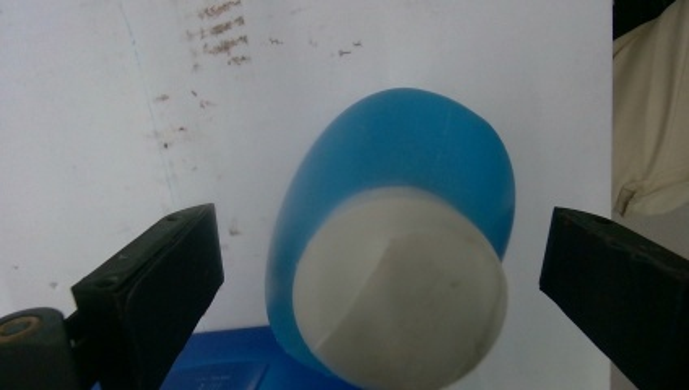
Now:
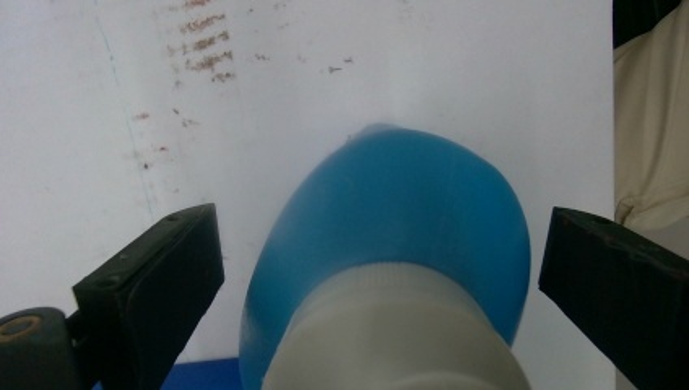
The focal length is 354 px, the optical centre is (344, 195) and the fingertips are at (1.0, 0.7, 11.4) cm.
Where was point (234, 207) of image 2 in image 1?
[247, 185]
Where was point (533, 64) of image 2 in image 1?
[534, 48]
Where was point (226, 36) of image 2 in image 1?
[242, 21]
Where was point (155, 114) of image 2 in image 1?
[174, 96]
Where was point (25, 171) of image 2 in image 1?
[53, 150]
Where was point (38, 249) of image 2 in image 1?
[66, 224]
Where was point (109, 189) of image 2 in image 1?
[132, 167]
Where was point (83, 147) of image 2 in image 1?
[107, 127]
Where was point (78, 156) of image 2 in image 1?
[103, 136]
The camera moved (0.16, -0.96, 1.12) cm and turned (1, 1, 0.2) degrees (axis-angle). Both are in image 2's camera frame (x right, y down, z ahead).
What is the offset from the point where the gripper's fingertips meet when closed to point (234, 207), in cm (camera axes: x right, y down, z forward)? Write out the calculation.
In image 1: (247, 185)
Lens distortion: small
With the camera's turn undone = (247, 185) rotated by (-1, -1, -0.2) degrees = (240, 191)
Parallax in y = 191 - 207 = -16 px
Pixels from centre = 191 - 195 = -4 px
Depth = (focal length · move down - pixels from centre · move ahead) / parallax = (354 · (-0.96) - (-4) · 1.12) / (-16) = (-339.84 - (-4.48)) / (-16) = -335.36 / (-16) = 21.0 cm
Right of the camera = (x - centre x) · depth / focal length = (234 - 344) · 21.0 / 354 = -6.5 cm
Down from the camera = (y - centre y) · depth / focal length = (207 - 195) · 21.0 / 354 = 0.7 cm
From the fingertips = (right, down, depth) - fingertips = (-6.5, 0.7, 21.0) - (1.0, 0.7, 11.4) = (-7.5, 0.0, 9.6) cm
Between the fingers? no
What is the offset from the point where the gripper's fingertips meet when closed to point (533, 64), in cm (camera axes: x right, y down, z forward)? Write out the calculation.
In image 1: (534, 48)
Lens distortion: small
With the camera's turn undone = (534, 48) rotated by (-1, -1, -0.2) degrees = (524, 56)
Parallax in x = 524 - 533 = -9 px, too small to triangulate
Depth by eye ≈ 19.6 cm
Right of the camera ≈ 10.6 cm
Down from the camera ≈ -7.4 cm
From the fingertips = (right, down, depth) - fingertips = (10.6, -7.4, 19.6) - (1.0, 0.7, 11.4) = (9.6, -8.1, 8.2) cm
Between the fingers? no
